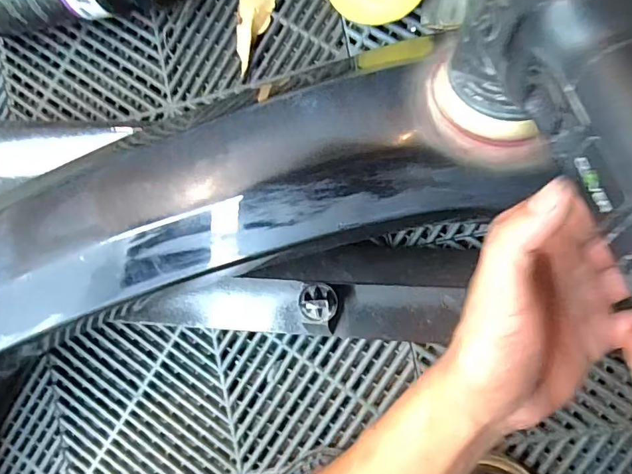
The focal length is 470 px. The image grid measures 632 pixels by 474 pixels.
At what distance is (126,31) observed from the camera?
51.2 centimetres

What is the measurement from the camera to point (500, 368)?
0.21 m

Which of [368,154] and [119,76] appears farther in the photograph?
[119,76]

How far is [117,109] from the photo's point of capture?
1.706ft

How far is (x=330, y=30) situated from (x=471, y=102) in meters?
0.24

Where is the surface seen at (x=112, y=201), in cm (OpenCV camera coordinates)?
(-16.6, -3.0, 38.5)

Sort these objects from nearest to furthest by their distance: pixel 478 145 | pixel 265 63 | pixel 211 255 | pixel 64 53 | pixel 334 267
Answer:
pixel 478 145
pixel 211 255
pixel 334 267
pixel 265 63
pixel 64 53

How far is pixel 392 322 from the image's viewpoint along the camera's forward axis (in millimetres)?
460

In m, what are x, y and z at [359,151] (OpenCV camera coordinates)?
(0.032, -0.064, 0.339)

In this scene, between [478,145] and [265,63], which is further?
[265,63]

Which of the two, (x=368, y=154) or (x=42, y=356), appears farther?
(x=42, y=356)

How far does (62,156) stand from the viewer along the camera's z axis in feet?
1.58

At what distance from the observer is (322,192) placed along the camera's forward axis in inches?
13.46

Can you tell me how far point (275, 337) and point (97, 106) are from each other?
326 mm

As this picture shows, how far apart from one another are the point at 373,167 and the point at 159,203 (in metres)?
0.17

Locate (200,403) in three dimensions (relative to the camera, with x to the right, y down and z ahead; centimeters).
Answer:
(-12.2, 17.6, 50.8)

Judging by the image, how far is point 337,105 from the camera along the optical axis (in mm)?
351

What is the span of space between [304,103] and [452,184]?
12.9cm

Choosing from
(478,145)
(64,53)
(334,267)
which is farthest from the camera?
(64,53)

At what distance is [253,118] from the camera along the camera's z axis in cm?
37.0

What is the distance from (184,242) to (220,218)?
0.03 metres

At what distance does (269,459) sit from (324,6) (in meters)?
0.47

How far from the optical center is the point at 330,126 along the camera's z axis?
34.9 cm
